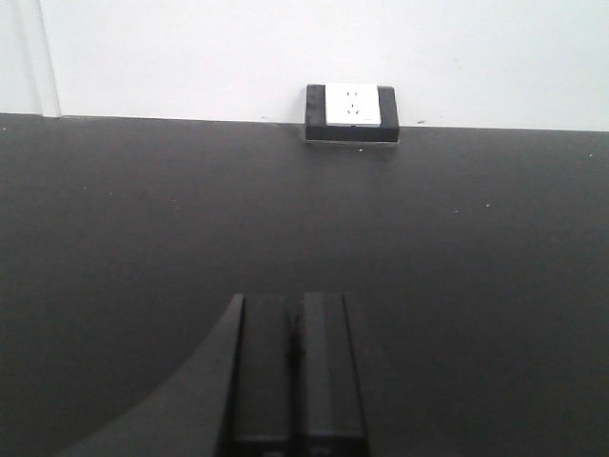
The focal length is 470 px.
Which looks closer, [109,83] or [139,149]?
[139,149]

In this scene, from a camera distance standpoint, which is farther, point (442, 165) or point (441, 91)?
point (441, 91)

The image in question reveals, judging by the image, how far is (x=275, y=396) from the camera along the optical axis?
80 mm

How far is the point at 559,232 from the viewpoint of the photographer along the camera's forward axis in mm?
493

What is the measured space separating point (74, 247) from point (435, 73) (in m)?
0.62

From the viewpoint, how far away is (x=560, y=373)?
0.32m

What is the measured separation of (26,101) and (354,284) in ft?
2.25

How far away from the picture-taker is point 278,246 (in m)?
0.45

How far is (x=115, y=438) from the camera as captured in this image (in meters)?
0.07

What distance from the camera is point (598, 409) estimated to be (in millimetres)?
288

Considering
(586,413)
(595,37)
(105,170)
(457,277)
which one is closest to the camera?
(586,413)

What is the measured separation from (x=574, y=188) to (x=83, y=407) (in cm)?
59.4

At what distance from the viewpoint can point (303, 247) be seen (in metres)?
0.45

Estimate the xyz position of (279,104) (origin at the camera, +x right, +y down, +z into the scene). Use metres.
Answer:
(-0.024, -0.180, 0.810)

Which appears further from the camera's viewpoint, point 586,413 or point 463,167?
point 463,167

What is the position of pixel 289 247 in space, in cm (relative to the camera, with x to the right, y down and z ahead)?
(-0.3, 3.7, 45.2)

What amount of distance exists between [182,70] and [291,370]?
29.81 inches

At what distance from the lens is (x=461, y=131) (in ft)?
2.63

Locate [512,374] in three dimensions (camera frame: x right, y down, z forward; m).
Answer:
(0.146, 0.110, 0.314)

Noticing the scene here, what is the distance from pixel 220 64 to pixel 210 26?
60mm

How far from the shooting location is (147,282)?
39.4cm

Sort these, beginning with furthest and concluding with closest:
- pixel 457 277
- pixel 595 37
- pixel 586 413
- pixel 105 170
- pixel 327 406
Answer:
pixel 595 37 > pixel 105 170 > pixel 457 277 > pixel 586 413 > pixel 327 406

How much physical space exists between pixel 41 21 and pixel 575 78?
868mm
